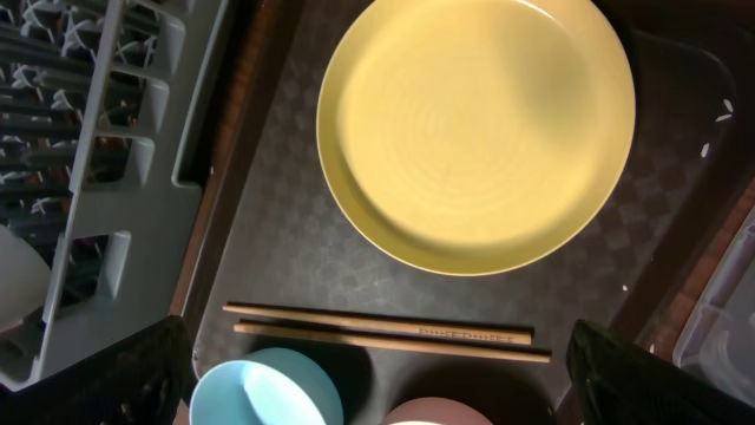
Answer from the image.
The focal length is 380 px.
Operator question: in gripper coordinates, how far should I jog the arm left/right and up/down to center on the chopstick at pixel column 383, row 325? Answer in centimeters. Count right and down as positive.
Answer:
0.6, 12.0
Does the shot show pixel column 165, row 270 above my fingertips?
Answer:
yes
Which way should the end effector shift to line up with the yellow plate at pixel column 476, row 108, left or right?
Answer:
right
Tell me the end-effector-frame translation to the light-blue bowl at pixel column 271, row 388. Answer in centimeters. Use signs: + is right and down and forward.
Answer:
-8.6, 19.5, 15.4
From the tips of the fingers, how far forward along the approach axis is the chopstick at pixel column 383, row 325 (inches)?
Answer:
5.8
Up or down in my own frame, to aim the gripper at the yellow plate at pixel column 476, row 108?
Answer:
up
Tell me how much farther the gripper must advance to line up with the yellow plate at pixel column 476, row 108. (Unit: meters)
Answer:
0.175
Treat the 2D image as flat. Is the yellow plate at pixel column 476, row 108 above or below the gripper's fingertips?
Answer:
above
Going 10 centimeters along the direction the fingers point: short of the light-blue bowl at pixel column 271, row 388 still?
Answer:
yes
